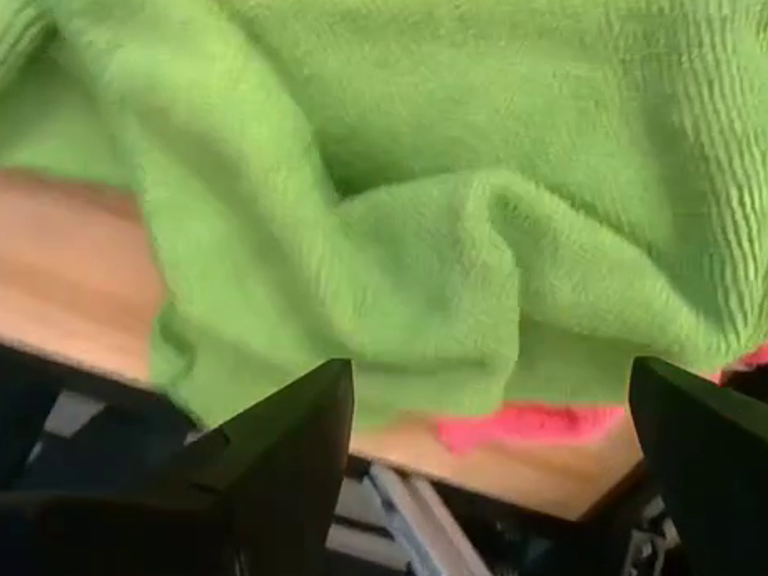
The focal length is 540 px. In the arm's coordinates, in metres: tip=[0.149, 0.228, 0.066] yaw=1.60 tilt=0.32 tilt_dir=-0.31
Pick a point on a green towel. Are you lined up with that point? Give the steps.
Green towel: at (491, 187)
Spot straight below the gripper: (505, 281)
Error right in the picture: about -0.004 m
Error up in the picture: about 0.021 m
Picture right, in the arm's axes = (cos(yaw), sin(yaw)) = (cos(1.60), sin(1.60)) = (-0.029, 1.000)
Picture up, in the arm's axes = (-sin(yaw), cos(yaw)) = (-1.000, -0.029)
Move = error right * picture right + error up * picture up = -0.004 * (-0.029, 1.000) + 0.021 * (-1.000, -0.029) = (-0.021, -0.005) m
New position = tip + move = (0.149, 0.228) + (-0.021, -0.005) = (0.128, 0.223) m
Length of the move = sqrt((-0.021)^2 + (-0.005)^2) = 0.022 m
Lined up (within 0.02 m)? 0.022 >= 0.02, so no
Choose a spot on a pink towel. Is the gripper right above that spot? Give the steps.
Pink towel: at (525, 423)
Spot straight below the gripper: (505, 281)
Error right in the picture: about 0.012 m
Error up in the picture: about -0.079 m
Picture right, in the arm's axes = (cos(yaw), sin(yaw)) = (cos(1.60), sin(1.60)) = (-0.029, 1.000)
Picture up, in the arm's axes = (-sin(yaw), cos(yaw)) = (-1.000, -0.029)
Move = error right * picture right + error up * picture up = 0.012 * (-0.029, 1.000) + (-0.079) * (-1.000, -0.029) = (0.079, 0.014) m
New position = tip + move = (0.149, 0.228) + (0.079, 0.014) = (0.228, 0.242) m
Length of the move = sqrt(0.079^2 + 0.014^2) = 0.080 m
Lined up (within 0.02 m)? 0.080 >= 0.02, so no
